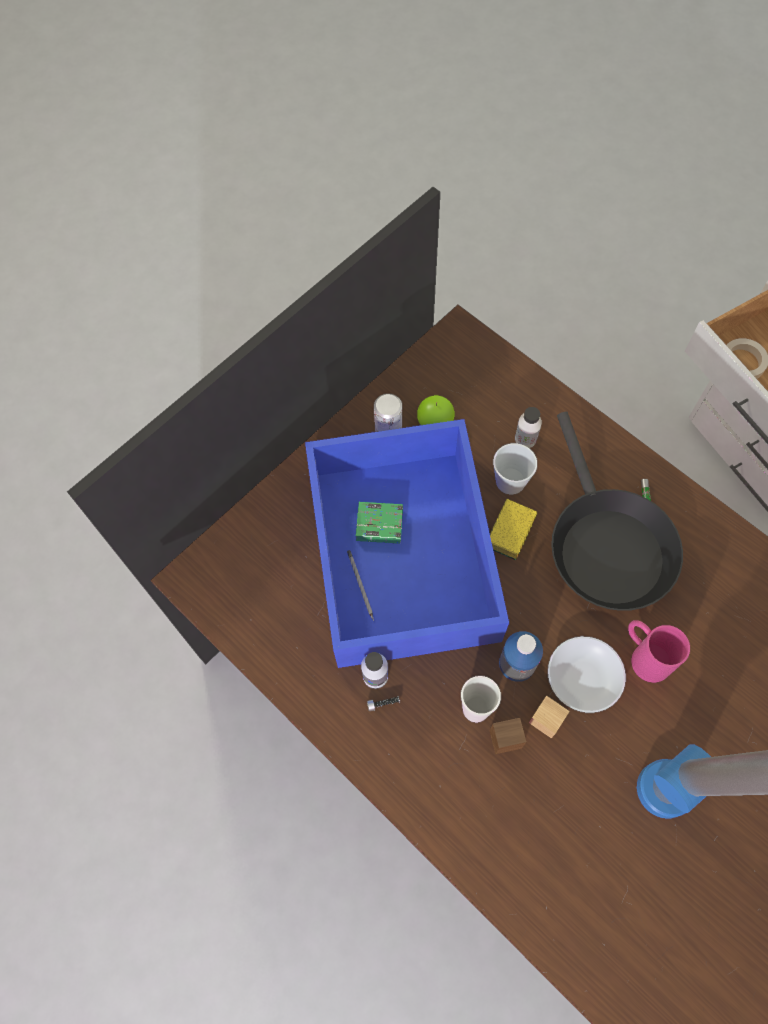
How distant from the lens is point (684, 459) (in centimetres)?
267.6

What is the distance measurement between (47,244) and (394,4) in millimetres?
1652

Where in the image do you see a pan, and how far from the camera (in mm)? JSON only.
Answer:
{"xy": [614, 542], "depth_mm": 1704}

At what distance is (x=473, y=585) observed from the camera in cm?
167.6

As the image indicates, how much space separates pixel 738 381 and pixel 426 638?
1.028m

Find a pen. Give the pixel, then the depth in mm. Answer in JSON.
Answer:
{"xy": [360, 584], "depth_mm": 1673}

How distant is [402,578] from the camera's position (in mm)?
1684

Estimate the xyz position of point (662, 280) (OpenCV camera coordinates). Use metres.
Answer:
(0.910, -0.756, 2.942)

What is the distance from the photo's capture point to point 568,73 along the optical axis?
3331 mm

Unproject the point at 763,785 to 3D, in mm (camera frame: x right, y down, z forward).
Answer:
(467, 337, 1110)

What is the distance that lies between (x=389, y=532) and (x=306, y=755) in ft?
2.988

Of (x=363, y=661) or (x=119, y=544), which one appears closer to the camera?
(x=363, y=661)

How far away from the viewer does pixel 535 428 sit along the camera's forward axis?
1.728 metres

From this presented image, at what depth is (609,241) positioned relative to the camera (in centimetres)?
301.1

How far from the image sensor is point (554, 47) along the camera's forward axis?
338.8cm

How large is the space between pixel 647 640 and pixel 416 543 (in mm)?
457

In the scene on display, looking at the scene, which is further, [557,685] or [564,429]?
[564,429]

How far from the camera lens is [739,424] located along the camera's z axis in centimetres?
250.1

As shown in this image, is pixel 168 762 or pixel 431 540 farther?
pixel 168 762
